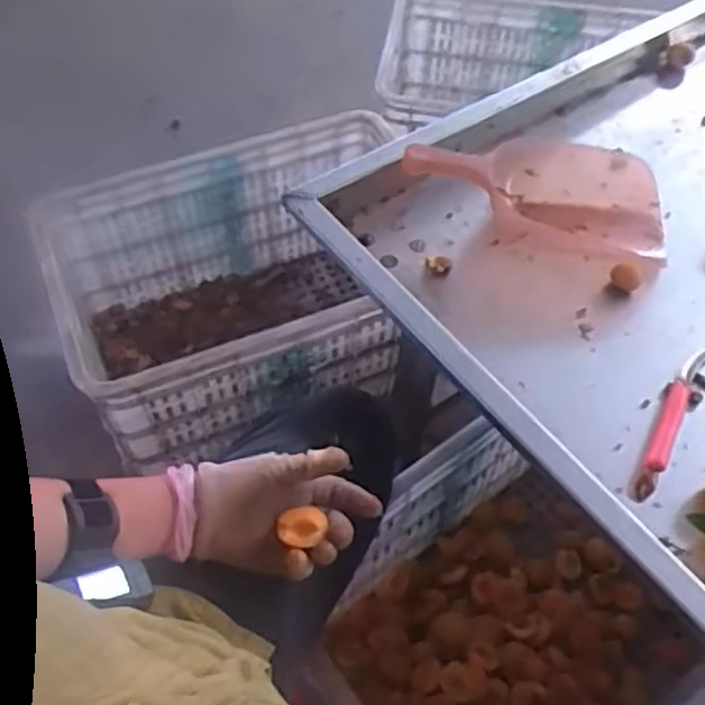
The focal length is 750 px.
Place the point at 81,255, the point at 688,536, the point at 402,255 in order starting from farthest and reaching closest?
the point at 81,255
the point at 402,255
the point at 688,536

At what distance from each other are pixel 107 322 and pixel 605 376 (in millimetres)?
825

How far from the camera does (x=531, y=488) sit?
1095 mm

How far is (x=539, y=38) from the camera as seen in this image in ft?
4.711

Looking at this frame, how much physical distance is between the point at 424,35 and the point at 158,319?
779 millimetres

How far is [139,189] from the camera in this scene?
3.613ft

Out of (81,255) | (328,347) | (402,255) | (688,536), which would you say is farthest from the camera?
(81,255)

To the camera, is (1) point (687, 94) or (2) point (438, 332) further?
(1) point (687, 94)

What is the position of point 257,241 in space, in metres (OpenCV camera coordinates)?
(-0.163, -0.191, 1.289)

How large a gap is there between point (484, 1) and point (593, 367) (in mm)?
934

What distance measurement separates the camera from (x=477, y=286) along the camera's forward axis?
83.3cm

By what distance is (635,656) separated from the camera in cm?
93.6

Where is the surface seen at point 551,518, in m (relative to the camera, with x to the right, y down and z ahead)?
(0.289, 0.241, 1.087)

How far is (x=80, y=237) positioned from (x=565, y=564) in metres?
0.830

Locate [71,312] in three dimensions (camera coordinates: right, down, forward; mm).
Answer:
(-360, -51, 958)

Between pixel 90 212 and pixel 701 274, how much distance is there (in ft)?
2.658

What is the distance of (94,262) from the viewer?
3.809 feet

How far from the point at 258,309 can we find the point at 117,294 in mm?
232

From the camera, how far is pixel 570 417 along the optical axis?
0.707 meters

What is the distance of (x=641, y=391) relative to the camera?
0.712m

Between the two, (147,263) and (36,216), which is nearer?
(36,216)

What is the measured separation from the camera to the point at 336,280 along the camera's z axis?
1343 mm

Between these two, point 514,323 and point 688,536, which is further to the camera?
point 514,323
